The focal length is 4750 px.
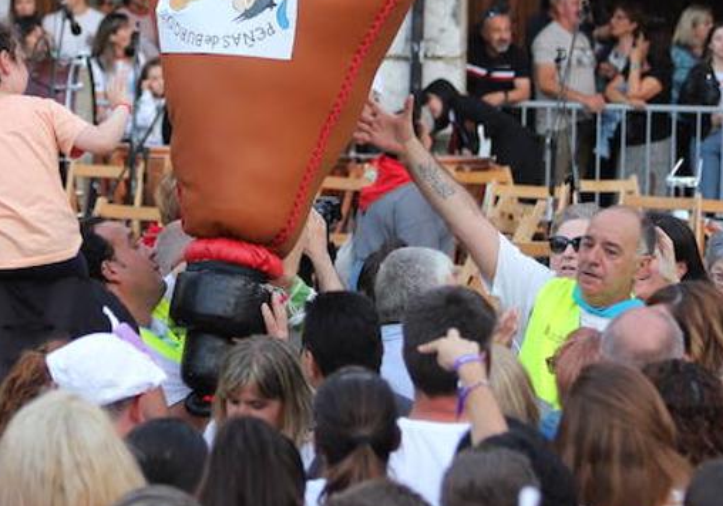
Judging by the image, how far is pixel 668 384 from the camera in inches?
412

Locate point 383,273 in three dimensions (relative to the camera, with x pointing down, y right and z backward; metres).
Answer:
(0.06, 0.06, -13.94)

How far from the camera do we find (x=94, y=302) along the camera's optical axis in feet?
50.3

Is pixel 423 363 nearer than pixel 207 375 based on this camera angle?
Yes

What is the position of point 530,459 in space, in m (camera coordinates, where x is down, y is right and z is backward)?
(0.39, 0.32, -8.96)

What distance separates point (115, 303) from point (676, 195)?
42.8 ft

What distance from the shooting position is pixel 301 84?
13.8 m

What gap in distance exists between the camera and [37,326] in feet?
49.7

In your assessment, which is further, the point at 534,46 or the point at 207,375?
the point at 534,46

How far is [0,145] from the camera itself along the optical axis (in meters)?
15.2

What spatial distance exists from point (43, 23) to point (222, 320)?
17.8m

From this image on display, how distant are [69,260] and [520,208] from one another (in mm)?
9646

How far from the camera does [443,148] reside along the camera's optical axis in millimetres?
26884

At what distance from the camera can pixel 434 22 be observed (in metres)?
28.3

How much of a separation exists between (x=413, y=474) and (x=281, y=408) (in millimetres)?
969

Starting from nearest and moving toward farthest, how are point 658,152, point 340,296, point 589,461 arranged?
point 589,461
point 340,296
point 658,152

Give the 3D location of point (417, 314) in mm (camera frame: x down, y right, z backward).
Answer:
(143, 130, -11007)

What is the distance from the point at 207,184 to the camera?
13.8 m

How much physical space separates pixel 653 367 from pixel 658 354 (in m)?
0.68

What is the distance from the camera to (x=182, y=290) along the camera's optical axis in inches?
540

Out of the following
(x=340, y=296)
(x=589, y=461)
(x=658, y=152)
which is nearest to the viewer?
(x=589, y=461)

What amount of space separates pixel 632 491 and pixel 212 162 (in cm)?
424

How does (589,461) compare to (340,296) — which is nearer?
(589,461)
